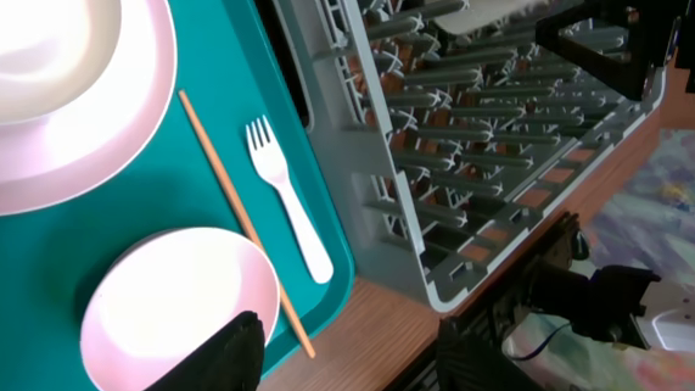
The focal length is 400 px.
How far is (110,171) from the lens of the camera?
0.236m

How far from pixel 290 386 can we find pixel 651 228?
955 millimetres

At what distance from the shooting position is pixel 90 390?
266 mm

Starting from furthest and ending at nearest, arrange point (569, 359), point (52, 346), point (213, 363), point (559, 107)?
point (569, 359) > point (559, 107) > point (52, 346) > point (213, 363)

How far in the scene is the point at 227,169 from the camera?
0.968 feet

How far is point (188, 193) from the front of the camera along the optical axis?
28.1 cm

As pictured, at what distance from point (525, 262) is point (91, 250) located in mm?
505

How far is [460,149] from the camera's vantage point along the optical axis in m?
0.401

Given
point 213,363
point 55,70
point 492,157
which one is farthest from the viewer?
point 492,157

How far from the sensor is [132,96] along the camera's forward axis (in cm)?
24.5

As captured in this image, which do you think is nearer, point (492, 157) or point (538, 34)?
point (538, 34)

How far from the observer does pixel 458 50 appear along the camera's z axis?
1.279 ft

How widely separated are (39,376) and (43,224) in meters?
0.098

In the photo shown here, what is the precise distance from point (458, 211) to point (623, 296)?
25.5 cm

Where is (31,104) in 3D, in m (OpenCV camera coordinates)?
(-0.176, -0.051, 0.218)

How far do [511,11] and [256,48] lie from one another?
0.633 feet

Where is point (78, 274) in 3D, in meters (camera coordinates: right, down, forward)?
(-0.171, 0.050, 0.251)

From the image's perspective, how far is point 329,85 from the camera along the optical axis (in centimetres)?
26.9

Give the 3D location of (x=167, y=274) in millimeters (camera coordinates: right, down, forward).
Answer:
(-126, 56, 278)

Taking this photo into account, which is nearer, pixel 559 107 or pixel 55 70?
pixel 55 70

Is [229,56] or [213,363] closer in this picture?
[213,363]

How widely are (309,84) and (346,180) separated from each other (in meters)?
0.079

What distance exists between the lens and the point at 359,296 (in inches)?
15.61
